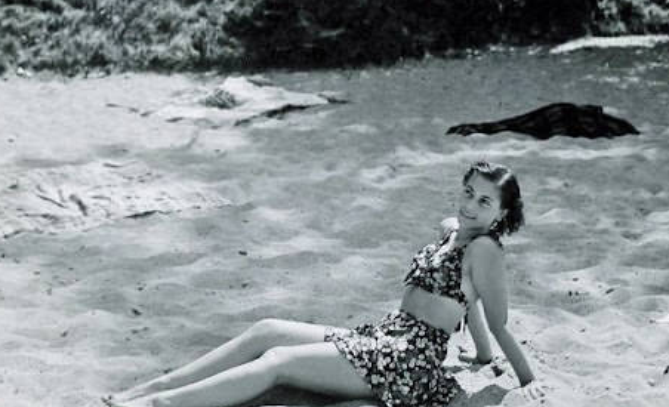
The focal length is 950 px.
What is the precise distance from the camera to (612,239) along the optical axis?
5105 mm

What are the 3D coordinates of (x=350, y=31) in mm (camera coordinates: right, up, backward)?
(166, 1835, -10096)

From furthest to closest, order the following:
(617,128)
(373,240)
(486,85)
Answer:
(486,85), (617,128), (373,240)

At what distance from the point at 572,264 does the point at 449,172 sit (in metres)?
1.68

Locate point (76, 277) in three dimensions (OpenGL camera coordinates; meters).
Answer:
(-1.28, -0.37, -4.70)

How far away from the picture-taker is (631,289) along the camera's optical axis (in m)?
4.46

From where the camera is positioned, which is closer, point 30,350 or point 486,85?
point 30,350

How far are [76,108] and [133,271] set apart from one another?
3.89 meters

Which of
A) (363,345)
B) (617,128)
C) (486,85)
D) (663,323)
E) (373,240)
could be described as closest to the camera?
(363,345)

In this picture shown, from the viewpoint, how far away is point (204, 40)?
10.0 m

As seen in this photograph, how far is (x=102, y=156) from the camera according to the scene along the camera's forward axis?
22.4ft

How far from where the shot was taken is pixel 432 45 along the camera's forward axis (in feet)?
33.7

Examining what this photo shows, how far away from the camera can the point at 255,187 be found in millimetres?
6086

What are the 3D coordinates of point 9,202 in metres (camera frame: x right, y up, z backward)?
(-1.92, 0.01, -5.63)

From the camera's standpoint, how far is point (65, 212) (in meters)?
5.56

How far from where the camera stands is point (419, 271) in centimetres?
348

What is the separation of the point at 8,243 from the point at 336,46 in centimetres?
549

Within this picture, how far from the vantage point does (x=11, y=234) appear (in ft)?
17.2

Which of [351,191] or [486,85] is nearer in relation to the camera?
[351,191]

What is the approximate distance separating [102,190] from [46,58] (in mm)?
4412

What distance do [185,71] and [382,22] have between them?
2.20m

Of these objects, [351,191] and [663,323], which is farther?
[351,191]

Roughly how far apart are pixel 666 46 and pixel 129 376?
7.99 m
